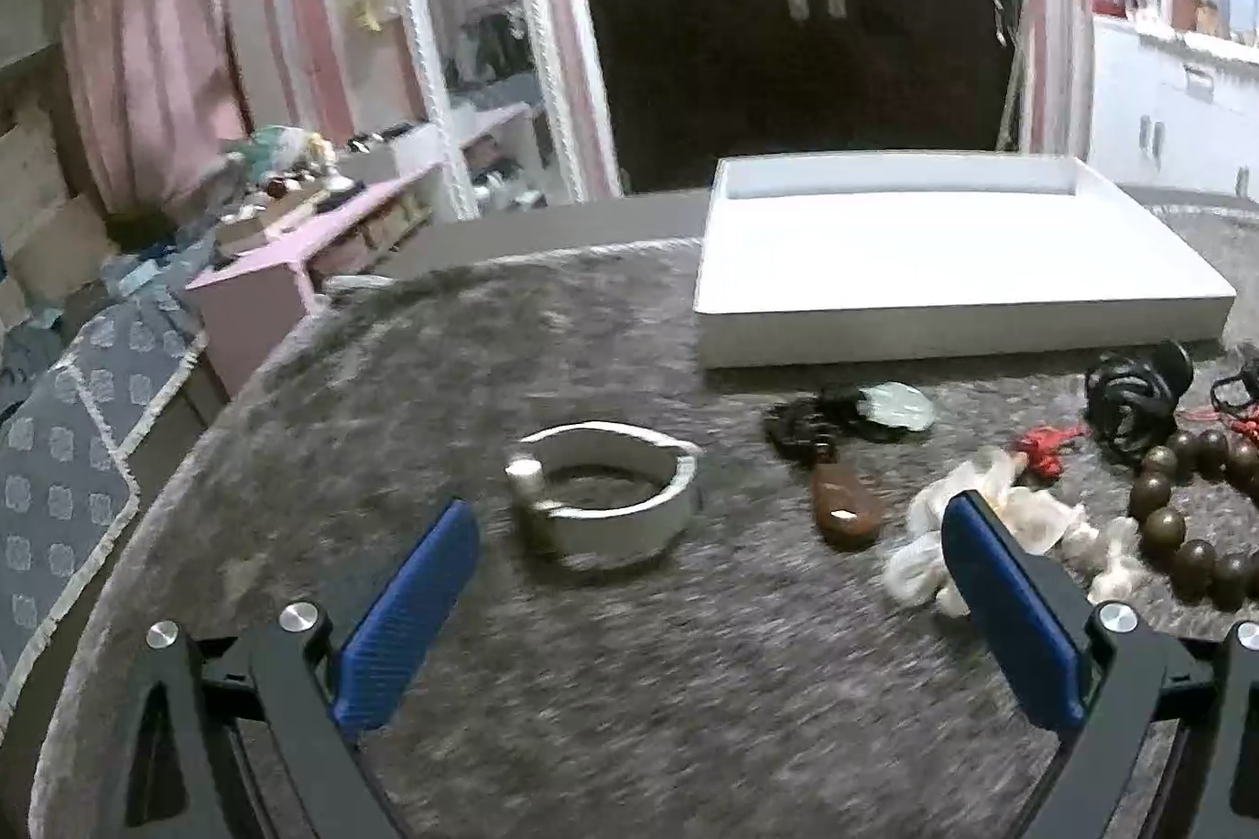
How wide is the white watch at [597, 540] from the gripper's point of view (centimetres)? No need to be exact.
Best guess: 7 cm.
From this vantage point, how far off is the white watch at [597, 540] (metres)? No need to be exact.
It's roughly 0.19 m from the lens.
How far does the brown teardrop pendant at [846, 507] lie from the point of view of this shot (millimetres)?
Estimated at 201 mm.
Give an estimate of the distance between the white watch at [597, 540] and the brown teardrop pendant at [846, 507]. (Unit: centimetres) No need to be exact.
~9 cm
